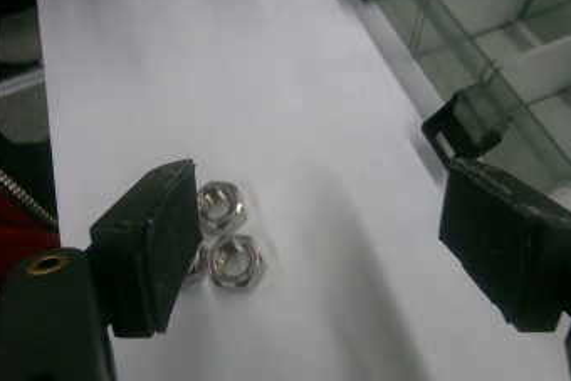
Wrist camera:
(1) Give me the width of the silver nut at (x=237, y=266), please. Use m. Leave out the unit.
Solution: 0.022
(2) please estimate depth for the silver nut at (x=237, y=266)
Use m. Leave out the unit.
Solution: 0.154
